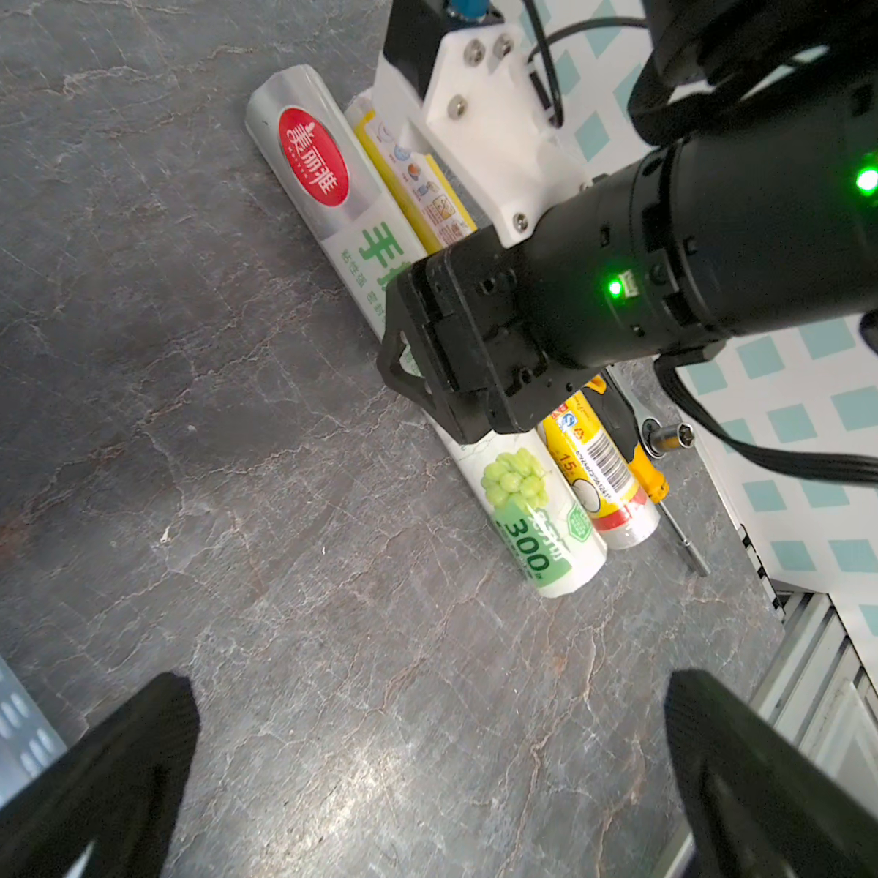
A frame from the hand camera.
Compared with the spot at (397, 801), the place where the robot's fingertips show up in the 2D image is higher.
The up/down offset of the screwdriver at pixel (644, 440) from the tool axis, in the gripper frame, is 8.2 cm down.
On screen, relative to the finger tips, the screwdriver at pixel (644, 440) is higher.
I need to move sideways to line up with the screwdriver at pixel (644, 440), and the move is 16.1 cm right.
